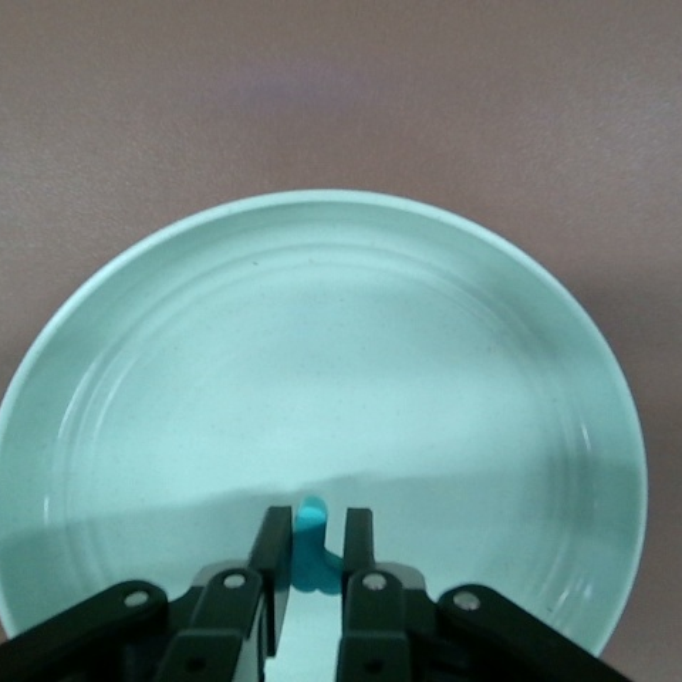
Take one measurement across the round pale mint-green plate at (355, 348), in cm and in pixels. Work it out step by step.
True span: about 18.4 cm
Edges: (2, 406), (638, 426)
Span in pixels = sqrt((638 - 2)^2 + (426 - 406)^2) = 636 px
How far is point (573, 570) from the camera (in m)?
0.185
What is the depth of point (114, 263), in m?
0.147
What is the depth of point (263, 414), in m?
0.180
